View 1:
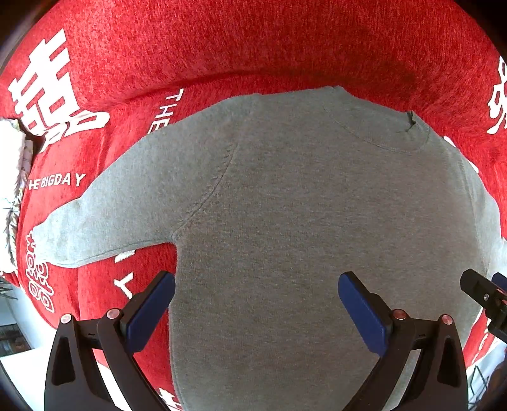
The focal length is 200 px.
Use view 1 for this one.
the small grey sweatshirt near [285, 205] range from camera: 0.164 m
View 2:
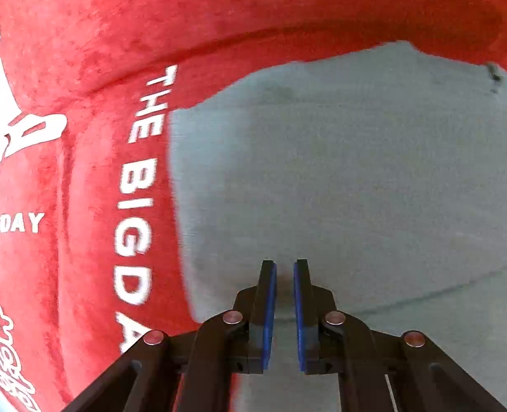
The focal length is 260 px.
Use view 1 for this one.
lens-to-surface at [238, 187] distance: 0.170 m
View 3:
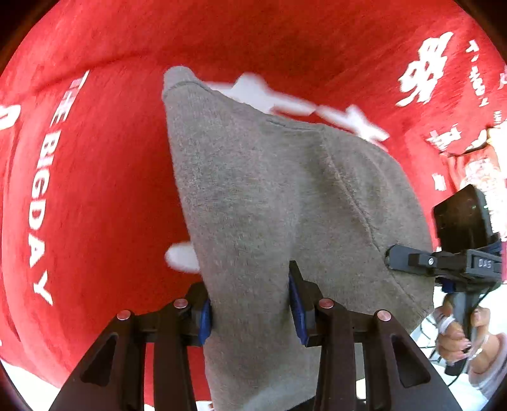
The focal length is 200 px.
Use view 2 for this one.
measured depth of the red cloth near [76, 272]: 0.183 m
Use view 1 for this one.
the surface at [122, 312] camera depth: 0.062 m
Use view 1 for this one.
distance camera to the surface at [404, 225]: 0.151 m
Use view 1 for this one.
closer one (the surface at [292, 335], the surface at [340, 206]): The surface at [292, 335]
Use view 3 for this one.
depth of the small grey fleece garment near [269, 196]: 0.115 m
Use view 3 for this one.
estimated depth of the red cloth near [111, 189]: 0.155 m
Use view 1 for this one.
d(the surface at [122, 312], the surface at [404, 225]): 0.226 m
